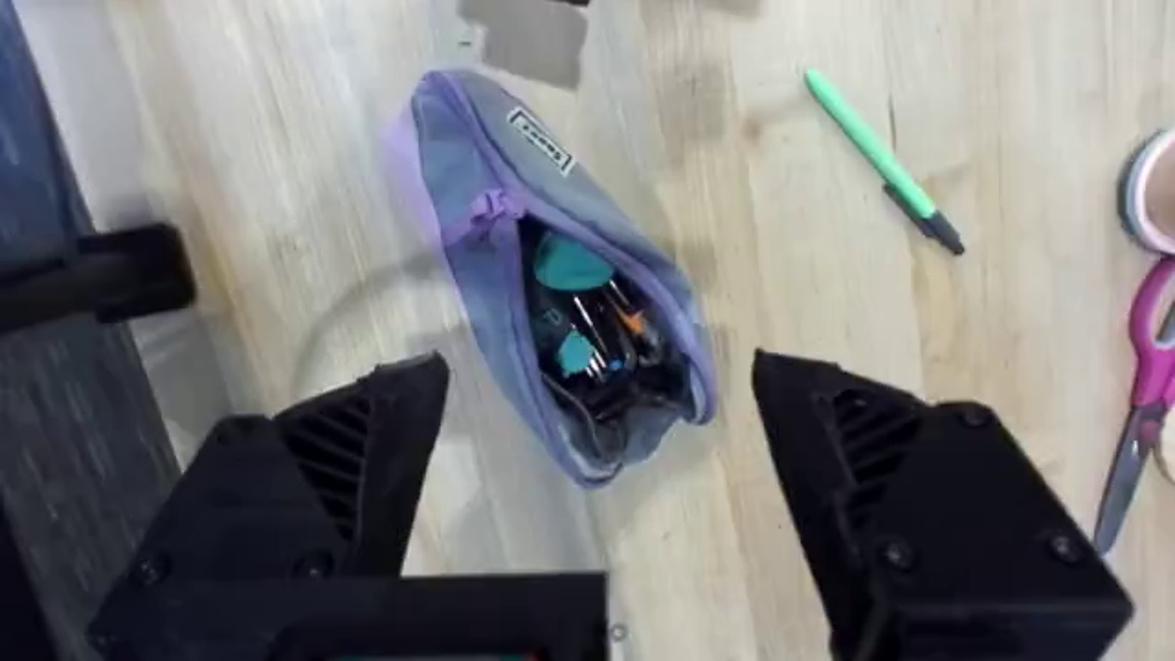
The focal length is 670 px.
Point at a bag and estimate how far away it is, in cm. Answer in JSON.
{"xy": [553, 259], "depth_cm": 34.2}
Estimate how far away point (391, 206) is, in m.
0.37
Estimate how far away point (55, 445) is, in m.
1.22
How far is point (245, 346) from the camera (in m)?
0.38
